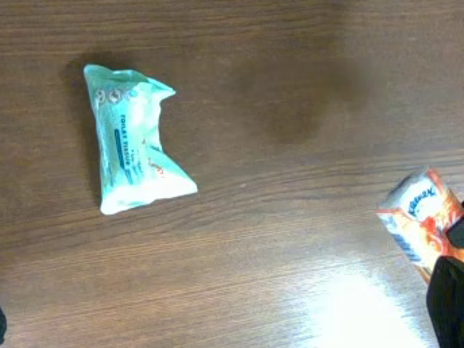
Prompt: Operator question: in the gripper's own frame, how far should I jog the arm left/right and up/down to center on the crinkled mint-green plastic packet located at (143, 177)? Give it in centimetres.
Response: left 5.8, down 12.0

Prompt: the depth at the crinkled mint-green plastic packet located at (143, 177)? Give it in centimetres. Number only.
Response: 35.5

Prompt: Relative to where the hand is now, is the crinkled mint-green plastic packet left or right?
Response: left

